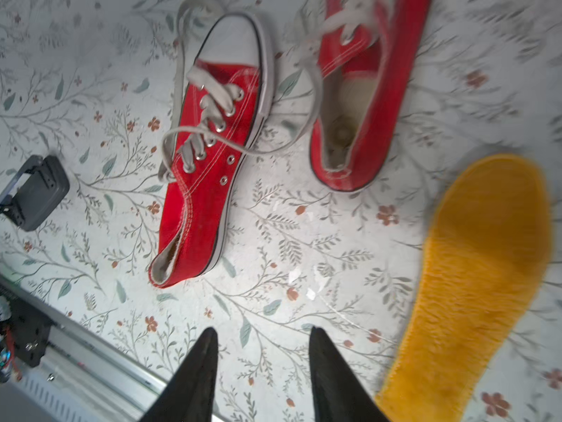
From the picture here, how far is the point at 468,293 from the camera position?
0.201 m

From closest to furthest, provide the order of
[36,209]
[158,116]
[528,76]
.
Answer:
[528,76] → [158,116] → [36,209]

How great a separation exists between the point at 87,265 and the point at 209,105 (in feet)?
0.887

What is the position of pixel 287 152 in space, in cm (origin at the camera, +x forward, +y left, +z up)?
(24.3, -0.6, 5.6)

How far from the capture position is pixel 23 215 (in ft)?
1.033

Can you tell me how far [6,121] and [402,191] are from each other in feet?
1.850

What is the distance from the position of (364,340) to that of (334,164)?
0.162 metres

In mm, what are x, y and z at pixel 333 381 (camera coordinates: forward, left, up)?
(69, -15, -45)

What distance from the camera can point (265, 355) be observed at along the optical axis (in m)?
0.250

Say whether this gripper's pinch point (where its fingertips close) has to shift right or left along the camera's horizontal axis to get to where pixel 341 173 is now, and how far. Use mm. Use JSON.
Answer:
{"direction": "right", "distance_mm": 45}

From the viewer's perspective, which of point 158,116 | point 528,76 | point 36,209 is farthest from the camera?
point 36,209

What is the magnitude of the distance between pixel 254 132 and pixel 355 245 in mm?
141

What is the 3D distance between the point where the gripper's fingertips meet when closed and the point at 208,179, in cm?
14.1

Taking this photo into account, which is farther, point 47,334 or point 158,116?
point 47,334

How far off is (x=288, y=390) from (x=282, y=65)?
0.311 metres

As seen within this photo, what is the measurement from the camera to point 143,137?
28.2cm

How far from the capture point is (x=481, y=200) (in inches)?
7.83

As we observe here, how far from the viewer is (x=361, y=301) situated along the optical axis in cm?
22.9

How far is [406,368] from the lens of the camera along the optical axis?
208 mm

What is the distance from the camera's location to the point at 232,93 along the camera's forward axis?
203mm

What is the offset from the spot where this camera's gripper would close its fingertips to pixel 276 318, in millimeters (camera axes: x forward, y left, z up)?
(151, -1, -55)

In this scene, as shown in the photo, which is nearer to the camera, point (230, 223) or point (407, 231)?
point (407, 231)

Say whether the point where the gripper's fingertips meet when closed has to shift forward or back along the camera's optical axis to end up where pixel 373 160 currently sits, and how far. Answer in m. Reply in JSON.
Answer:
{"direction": "forward", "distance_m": 0.087}

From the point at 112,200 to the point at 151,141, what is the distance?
0.091 meters

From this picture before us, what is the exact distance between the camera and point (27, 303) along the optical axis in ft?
1.069

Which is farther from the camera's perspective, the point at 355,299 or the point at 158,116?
the point at 158,116

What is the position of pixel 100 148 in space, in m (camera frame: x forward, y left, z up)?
(0.298, 0.240, 0.078)
